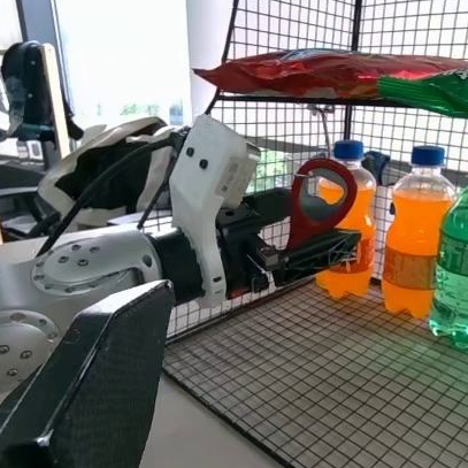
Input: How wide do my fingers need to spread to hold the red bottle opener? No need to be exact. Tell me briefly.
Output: Probably around 4 cm.
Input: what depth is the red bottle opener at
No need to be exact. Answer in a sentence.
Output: I'd say 31 cm.
